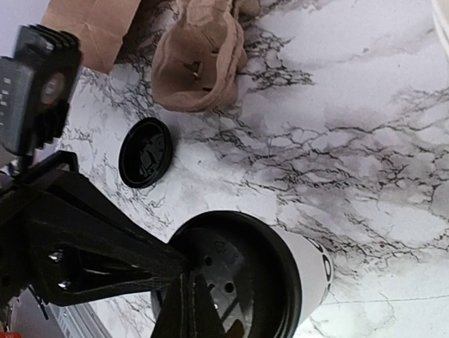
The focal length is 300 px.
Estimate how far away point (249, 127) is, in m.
0.28
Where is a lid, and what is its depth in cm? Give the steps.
Location: (148, 147)
Opposite edges: (130, 186), (162, 122)
Size in pixels = sqrt((162 - 130)^2 + (186 - 122)^2) = 72 px
Actual size ≈ 8.8 cm
Depth = focal length * actual size / size in pixels = 300 * 8.8 / 72 = 36.7 cm
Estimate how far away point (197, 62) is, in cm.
33.1
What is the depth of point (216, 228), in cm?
13.5
